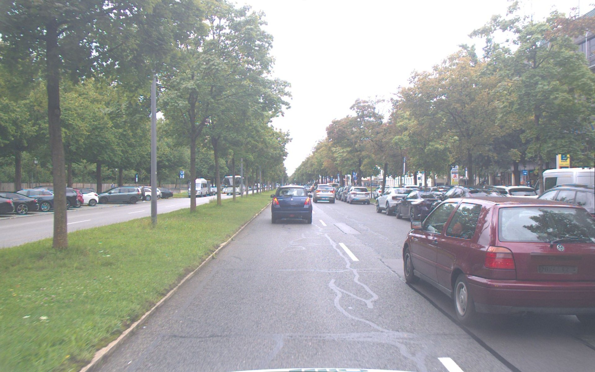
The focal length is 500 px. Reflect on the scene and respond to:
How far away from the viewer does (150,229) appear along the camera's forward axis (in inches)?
552

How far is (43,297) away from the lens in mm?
5830

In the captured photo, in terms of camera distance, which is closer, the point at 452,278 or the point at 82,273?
the point at 452,278

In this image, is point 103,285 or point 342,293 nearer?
point 103,285

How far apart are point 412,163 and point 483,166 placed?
3007 centimetres

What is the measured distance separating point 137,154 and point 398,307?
5371 centimetres

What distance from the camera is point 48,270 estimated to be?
7.73 meters

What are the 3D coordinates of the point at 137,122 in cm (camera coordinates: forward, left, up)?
(2007, 661, 230)

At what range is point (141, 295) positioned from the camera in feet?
19.7

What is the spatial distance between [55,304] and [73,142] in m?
41.2

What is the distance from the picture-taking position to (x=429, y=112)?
23.9 metres

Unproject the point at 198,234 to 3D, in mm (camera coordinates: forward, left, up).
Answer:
(13468, 2795, -1314)

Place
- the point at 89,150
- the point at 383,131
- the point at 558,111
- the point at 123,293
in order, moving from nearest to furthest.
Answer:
1. the point at 123,293
2. the point at 558,111
3. the point at 383,131
4. the point at 89,150

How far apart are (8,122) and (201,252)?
2765 centimetres

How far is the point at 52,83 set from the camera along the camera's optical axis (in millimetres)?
8424

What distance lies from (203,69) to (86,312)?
13.5m

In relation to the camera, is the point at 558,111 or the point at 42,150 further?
the point at 42,150

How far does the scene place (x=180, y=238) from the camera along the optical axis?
12084mm

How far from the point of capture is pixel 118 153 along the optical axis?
168 feet

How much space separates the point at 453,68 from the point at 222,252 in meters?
15.5

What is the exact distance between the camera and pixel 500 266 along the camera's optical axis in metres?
4.94

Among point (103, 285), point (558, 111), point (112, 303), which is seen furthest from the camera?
point (558, 111)

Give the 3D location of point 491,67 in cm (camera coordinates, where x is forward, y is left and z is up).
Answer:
(1641, -621, 362)
